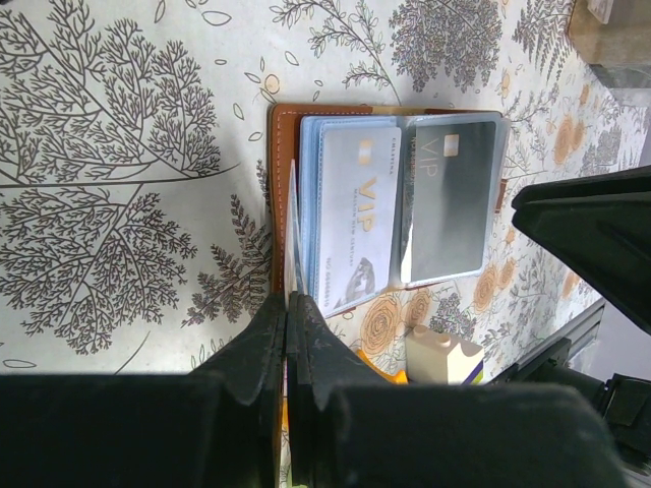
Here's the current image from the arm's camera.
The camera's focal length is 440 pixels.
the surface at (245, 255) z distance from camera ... 18 centimeters
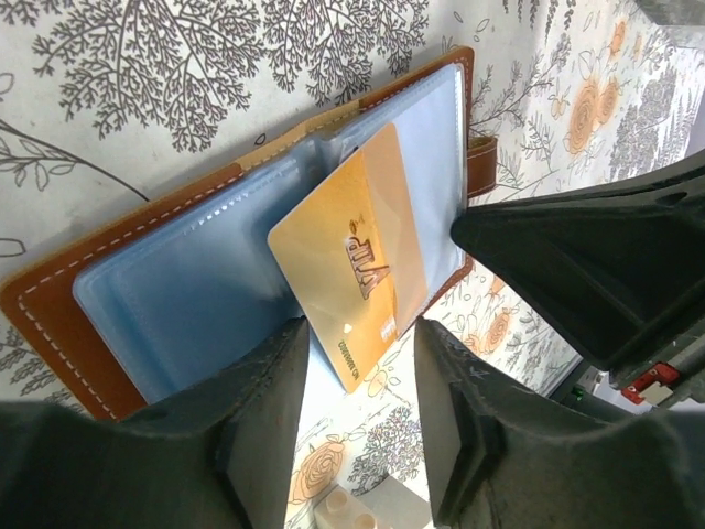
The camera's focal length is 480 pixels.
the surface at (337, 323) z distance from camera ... 15 centimeters
